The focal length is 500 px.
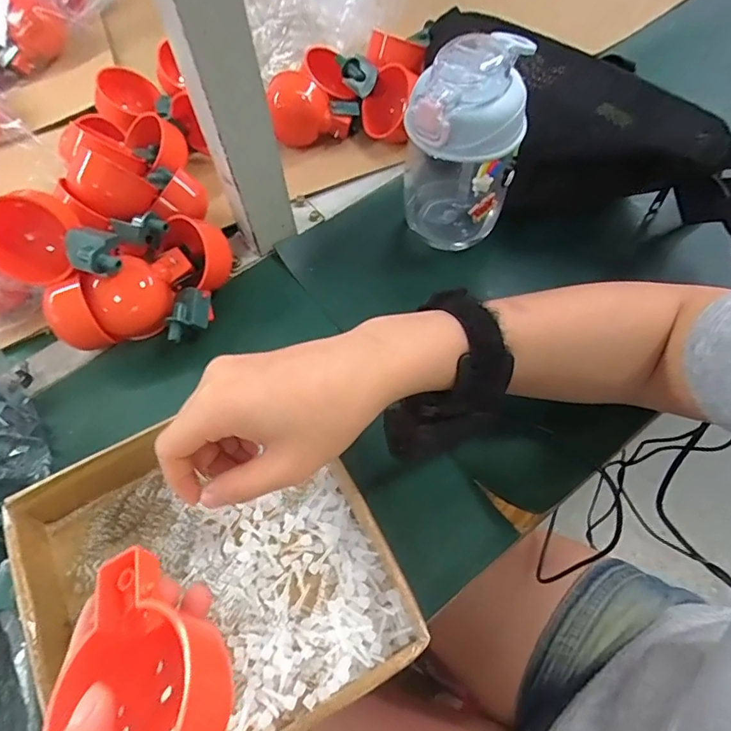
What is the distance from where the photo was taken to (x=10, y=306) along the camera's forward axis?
0.396 meters

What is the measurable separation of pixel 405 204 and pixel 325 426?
0.257m

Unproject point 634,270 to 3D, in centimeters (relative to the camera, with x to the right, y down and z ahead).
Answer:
(24.4, -8.6, 46.3)

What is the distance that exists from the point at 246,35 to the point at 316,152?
0.203 m

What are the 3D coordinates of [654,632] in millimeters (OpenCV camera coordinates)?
(227, 210, 397)

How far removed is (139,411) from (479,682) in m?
0.392

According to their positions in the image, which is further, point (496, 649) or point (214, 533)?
point (496, 649)

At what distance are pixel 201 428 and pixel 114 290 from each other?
0.205 meters

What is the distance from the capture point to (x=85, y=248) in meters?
0.346

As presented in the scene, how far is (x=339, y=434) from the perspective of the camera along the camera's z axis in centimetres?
24.0

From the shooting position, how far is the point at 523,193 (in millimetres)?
432

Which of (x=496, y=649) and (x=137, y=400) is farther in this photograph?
(x=496, y=649)

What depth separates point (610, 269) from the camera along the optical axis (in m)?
0.466

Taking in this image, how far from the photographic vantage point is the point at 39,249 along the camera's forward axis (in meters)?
0.364

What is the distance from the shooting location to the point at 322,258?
431mm

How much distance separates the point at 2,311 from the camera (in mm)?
397

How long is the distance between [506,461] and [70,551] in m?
0.293

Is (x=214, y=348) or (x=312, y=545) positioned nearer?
(x=312, y=545)

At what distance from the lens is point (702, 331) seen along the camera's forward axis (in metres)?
0.276

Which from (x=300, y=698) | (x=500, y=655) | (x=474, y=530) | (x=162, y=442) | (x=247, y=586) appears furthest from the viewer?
(x=500, y=655)

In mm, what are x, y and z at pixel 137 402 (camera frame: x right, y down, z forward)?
(-181, 29, 391)

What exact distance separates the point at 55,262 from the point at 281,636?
30.6cm

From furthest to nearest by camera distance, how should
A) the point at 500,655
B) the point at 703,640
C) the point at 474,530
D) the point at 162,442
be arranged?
the point at 500,655, the point at 703,640, the point at 474,530, the point at 162,442
